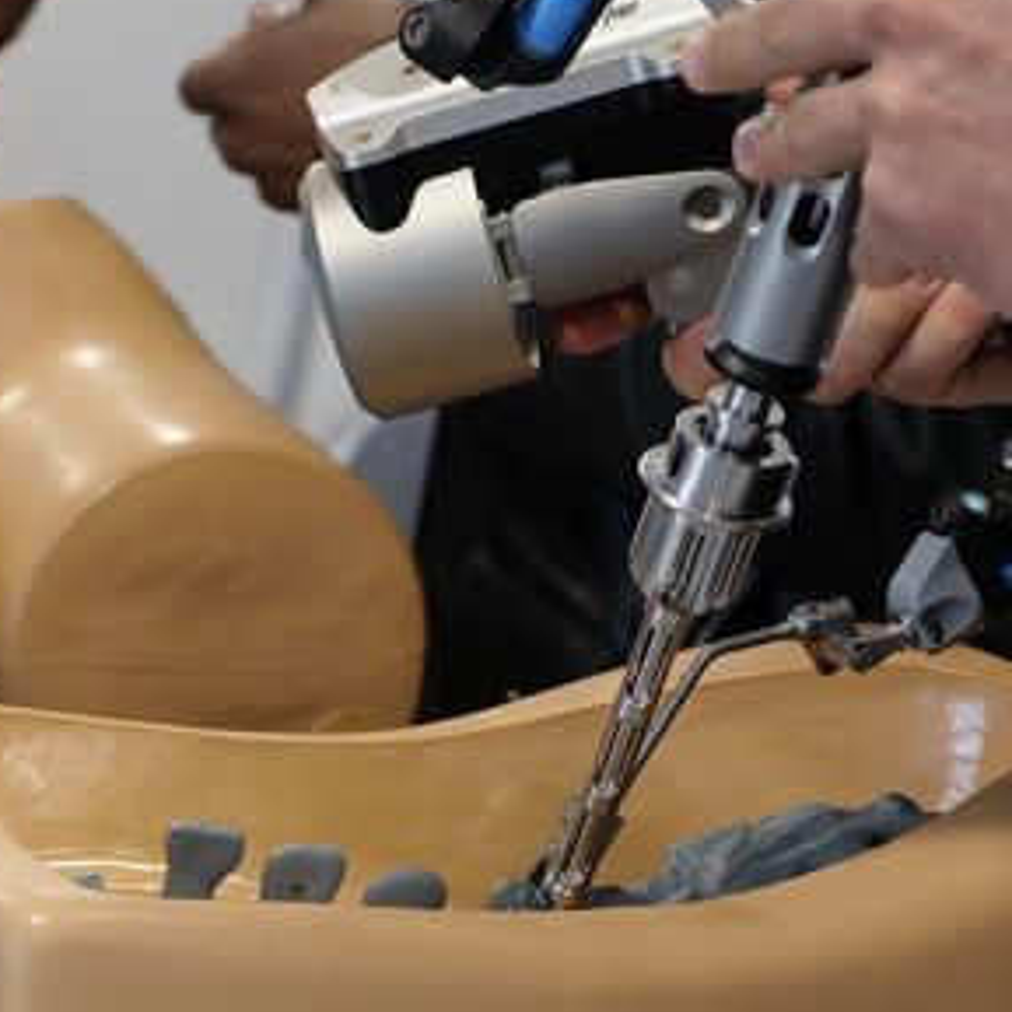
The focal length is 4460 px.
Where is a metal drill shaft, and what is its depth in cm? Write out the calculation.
Position in the image: (677, 586)
Edge pixels: (558, 901), (754, 390)
Size in the image = sqrt((754 - 558)^2 + (901 - 390)^2) = 547 px
Real size ≈ 16.9 cm
Distance = focal length * real size / size in the image = 4460 * 16.9 / 547 = 137.8 cm
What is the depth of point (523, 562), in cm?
205.9
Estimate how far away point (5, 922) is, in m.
1.322
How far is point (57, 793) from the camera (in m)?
1.527
